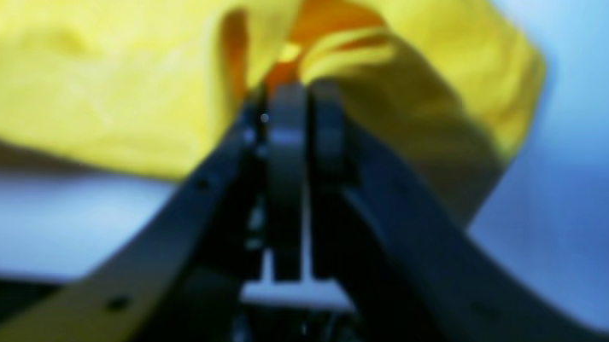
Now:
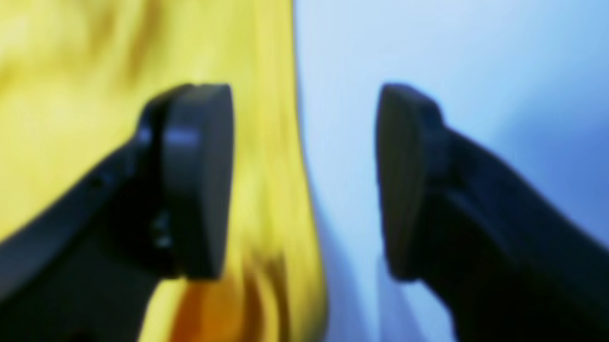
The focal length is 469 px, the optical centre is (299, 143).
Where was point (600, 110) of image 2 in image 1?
out of view
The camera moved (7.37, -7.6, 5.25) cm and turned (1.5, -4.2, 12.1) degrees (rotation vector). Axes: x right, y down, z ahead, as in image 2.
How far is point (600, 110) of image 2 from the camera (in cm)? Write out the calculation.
Same point in image 1: out of view, so can't triangulate
Depth by eye ≈ 16.6 cm
